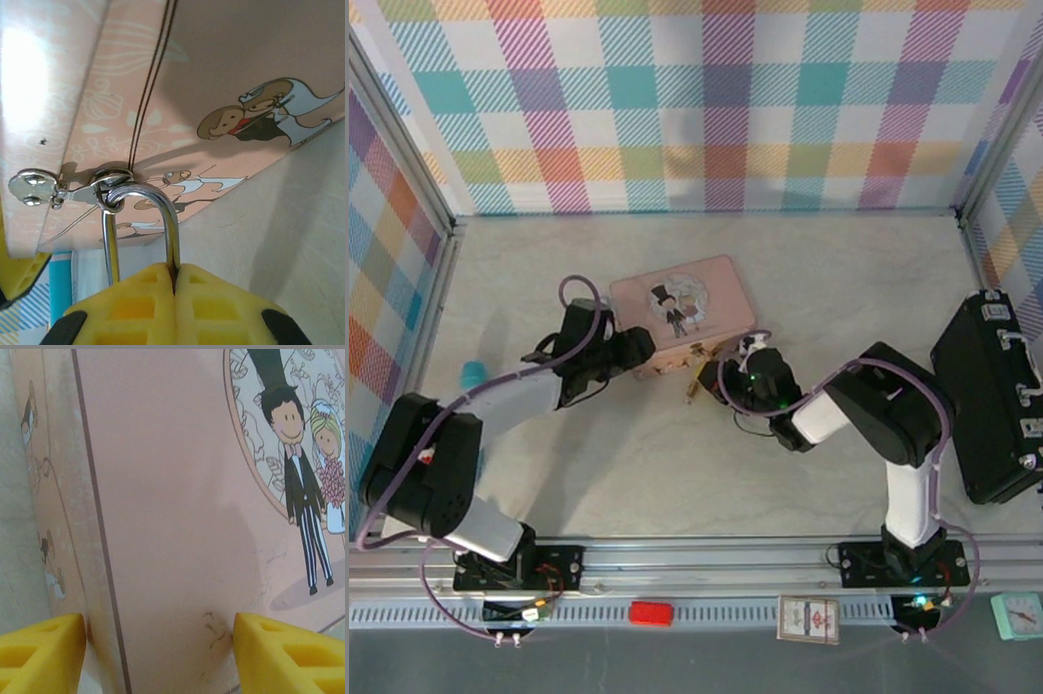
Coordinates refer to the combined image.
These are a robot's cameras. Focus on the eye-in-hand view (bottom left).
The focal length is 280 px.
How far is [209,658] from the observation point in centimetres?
9.3

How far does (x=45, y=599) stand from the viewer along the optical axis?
0.139m

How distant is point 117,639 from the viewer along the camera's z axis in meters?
0.077

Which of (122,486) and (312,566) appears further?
(312,566)

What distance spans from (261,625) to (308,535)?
0.066m

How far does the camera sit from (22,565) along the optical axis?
13.5 centimetres

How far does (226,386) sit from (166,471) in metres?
0.046

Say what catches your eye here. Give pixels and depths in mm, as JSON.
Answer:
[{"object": "pink tin", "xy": [168, 493], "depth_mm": 90}]

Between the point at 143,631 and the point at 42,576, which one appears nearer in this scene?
the point at 143,631

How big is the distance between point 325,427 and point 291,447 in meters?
0.034

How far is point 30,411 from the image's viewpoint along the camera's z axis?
0.117 metres

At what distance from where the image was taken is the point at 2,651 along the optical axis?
0.067 m

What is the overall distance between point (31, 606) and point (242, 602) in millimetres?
101

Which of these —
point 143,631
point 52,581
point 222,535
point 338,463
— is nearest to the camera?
point 143,631

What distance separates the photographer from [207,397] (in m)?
0.103

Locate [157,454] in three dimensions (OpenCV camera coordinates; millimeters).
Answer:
(-5, -21, 89)

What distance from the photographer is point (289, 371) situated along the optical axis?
5.26 inches

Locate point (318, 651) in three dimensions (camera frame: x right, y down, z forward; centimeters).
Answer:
(3.6, 3.2, 7.2)
